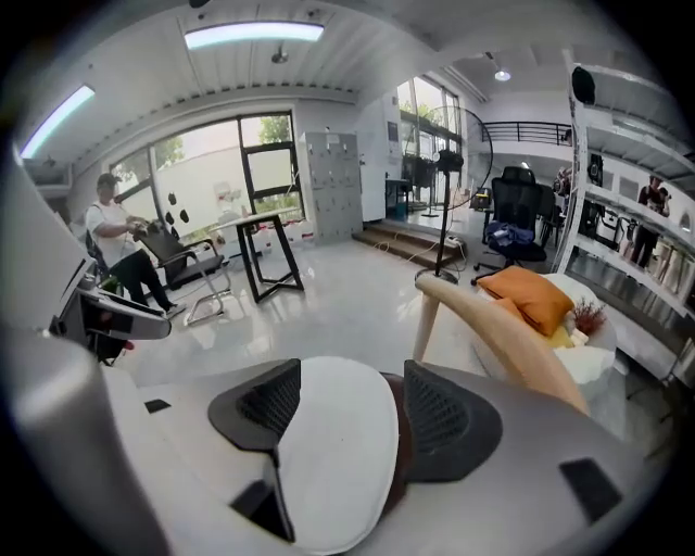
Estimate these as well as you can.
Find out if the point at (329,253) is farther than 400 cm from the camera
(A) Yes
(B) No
(B)
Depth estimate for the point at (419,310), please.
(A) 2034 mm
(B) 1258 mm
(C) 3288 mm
(B)
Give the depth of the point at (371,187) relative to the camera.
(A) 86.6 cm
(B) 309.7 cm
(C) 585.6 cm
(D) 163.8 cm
(B)
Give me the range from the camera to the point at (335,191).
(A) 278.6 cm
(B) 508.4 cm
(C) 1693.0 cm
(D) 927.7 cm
(A)
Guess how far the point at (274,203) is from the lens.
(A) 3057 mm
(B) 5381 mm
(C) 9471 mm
(A)
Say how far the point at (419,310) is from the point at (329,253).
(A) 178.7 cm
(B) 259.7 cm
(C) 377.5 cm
(A)
